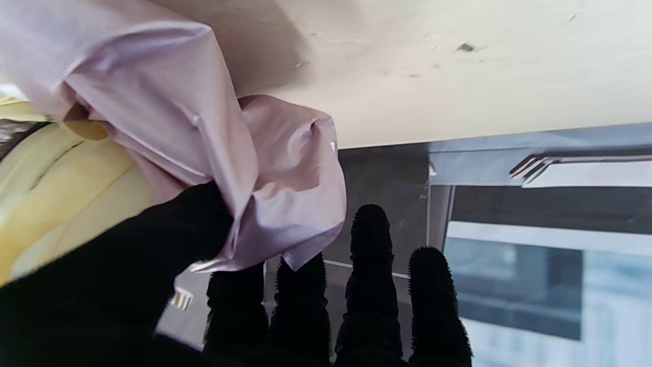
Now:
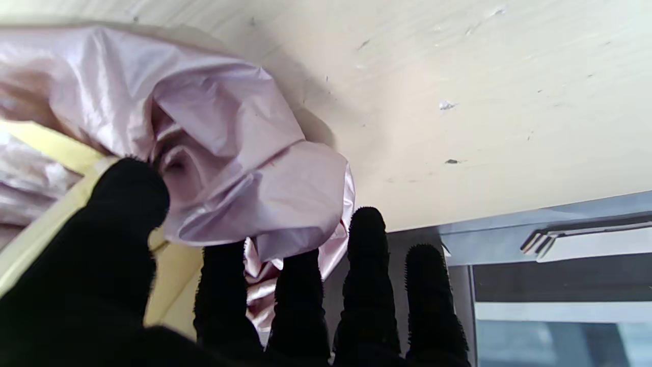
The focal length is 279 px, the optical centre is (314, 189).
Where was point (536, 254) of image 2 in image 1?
[523, 179]
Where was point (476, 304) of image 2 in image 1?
[450, 222]
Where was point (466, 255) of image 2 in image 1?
[452, 175]
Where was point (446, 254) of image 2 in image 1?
[432, 173]
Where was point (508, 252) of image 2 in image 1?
[495, 175]
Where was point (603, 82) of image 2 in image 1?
out of view
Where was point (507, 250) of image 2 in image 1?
[495, 173]
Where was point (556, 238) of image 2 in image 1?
[549, 165]
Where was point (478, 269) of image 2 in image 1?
[459, 189]
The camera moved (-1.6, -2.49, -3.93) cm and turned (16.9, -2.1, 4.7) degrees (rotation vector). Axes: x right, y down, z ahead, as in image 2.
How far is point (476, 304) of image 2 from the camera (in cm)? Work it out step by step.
Match in image 1: (450, 222)
Lens distortion: small
Corrected for the turn = (450, 222) rotated by (-16.9, 2.1, -4.7) degrees = (480, 299)
Disparity in y = 299 − 304 = -5 px, too small to triangulate
Depth by eye ≈ 47.8 cm
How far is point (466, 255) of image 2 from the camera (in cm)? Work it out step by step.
Match in image 1: (452, 175)
Lens distortion: small
Corrected for the turn = (452, 175) rotated by (-16.9, 2.1, -4.7) degrees = (470, 247)
Disparity in y = 247 − 255 = -8 px, too small to triangulate
Depth by eye ≈ 50.6 cm
